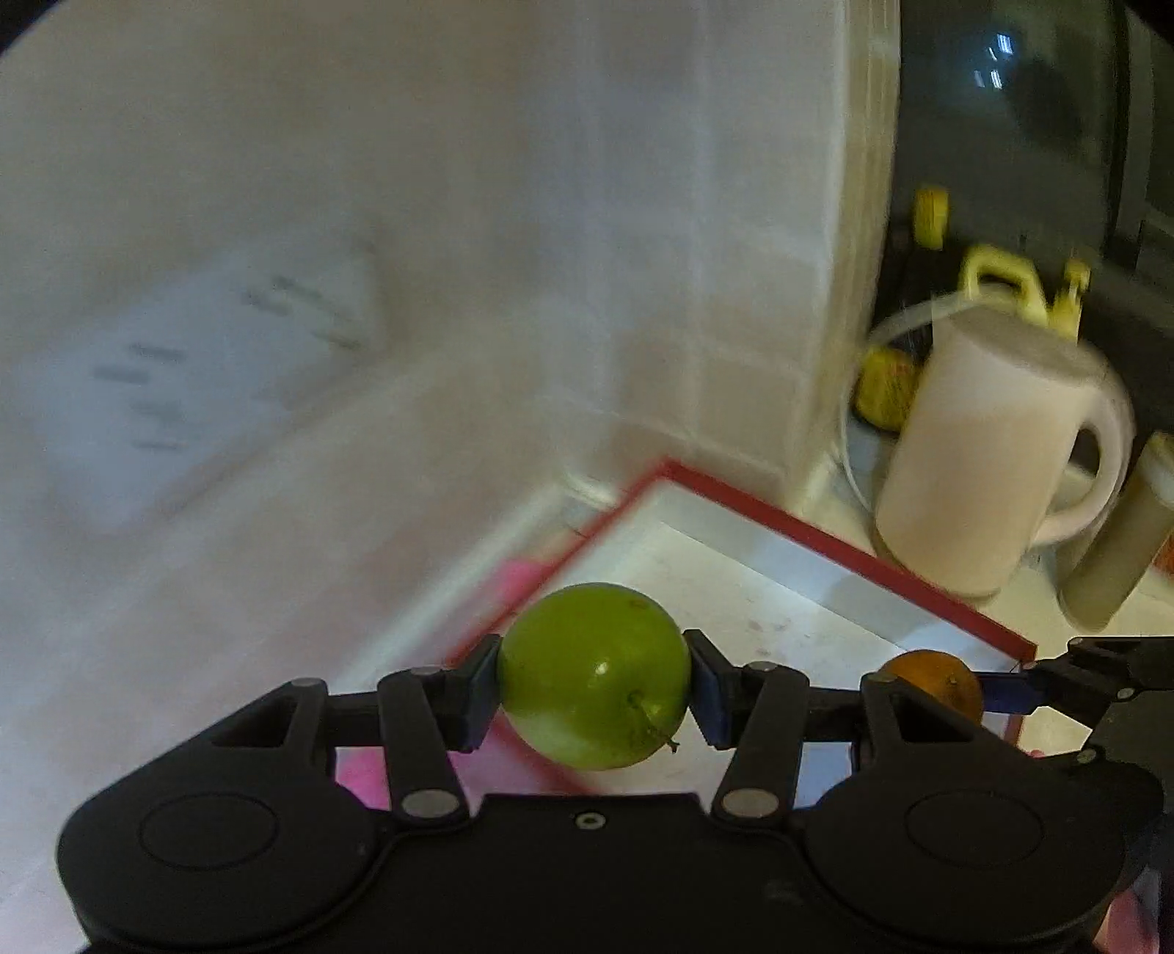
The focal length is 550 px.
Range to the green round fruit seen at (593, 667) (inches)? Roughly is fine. 4 in.
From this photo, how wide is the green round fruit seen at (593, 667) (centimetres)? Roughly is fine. 4 cm.
